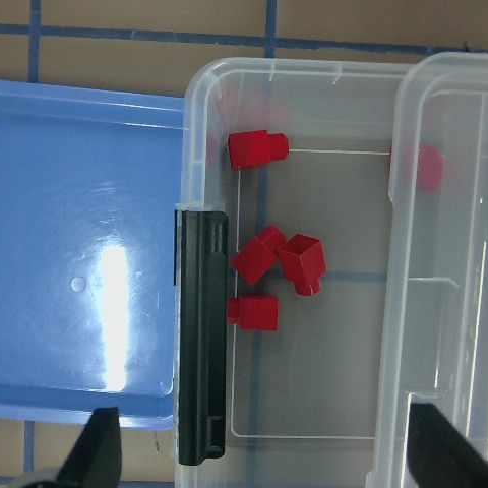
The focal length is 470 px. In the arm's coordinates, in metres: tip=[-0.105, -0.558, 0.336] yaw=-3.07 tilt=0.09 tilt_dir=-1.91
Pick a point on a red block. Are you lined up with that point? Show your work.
Red block: at (254, 312)
Spot straight below the gripper: (228, 291)
Offset right in the picture ~ 0.024 m
Offset up in the picture ~ -0.017 m
Picture right, in the arm's axes = (cos(yaw), sin(yaw)) = (cos(-3.07), sin(-3.07)) = (-0.997, -0.072)
Picture up, in the arm's axes = (-sin(yaw), cos(yaw)) = (0.072, -0.997)
Move = offset right * picture right + offset up * picture up = 0.024 * (-0.997, -0.072) + (-0.017) * (0.072, -0.997) = (-0.025, 0.015) m
New position = tip + move = (-0.105, -0.558) + (-0.025, 0.015) = (-0.130, -0.543) m
Length of the move = sqrt((-0.025)**2 + 0.015**2) = 0.029 m
Lined up (within 0.02 m)? 0.029 >= 0.02, so no
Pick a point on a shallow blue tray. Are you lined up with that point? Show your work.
Shallow blue tray: at (55, 310)
Spot straight below the gripper: (228, 291)
Offset right in the picture ~ -0.181 m
Offset up in the picture ~ -0.016 m
Picture right, in the arm's axes = (cos(yaw), sin(yaw)) = (cos(-3.07), sin(-3.07)) = (-0.997, -0.072)
Picture up, in the arm's axes = (-sin(yaw), cos(yaw)) = (0.072, -0.997)
Move = offset right * picture right + offset up * picture up = -0.181 * (-0.997, -0.072) + (-0.016) * (0.072, -0.997) = (0.179, 0.029) m
New position = tip + move = (-0.105, -0.558) + (0.179, 0.029) = (0.074, -0.529) m
Length of the move = sqrt(0.179**2 + 0.029**2) = 0.181 m
Lined up (within 0.02 m)? 0.181 >= 0.02, so no
